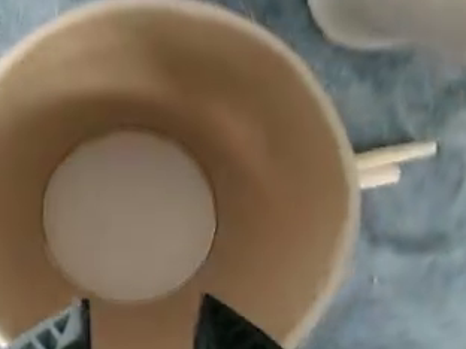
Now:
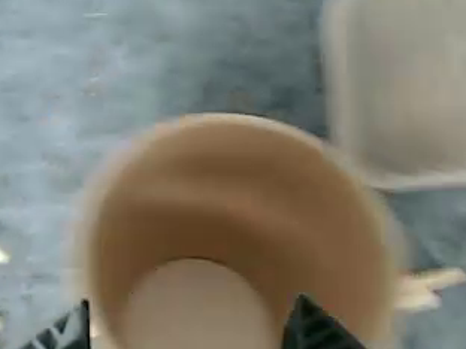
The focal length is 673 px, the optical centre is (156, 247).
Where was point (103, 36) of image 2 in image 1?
out of view
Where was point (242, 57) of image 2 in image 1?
out of view
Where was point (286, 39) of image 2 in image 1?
out of view
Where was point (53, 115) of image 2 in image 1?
out of view
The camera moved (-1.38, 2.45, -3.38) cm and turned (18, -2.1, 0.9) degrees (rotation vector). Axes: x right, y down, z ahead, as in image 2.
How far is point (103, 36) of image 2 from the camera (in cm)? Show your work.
Match in image 1: out of view, so can't triangulate
Depth by eye ≈ 23.7 cm
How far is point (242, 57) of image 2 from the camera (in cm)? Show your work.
Match in image 1: out of view, so can't triangulate
Depth by eye ≈ 23.8 cm
